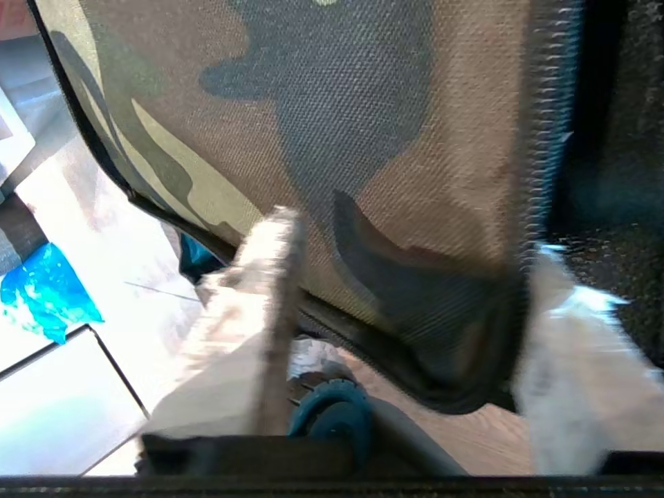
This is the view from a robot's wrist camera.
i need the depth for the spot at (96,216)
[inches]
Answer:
42.8 inches
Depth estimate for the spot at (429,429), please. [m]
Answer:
0.518 metres
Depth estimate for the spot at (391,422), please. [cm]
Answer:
55.8 centimetres
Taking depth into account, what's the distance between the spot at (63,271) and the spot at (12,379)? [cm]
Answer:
63.9 centimetres
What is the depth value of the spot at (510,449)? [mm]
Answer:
430 millimetres
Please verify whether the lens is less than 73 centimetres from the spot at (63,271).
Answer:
No
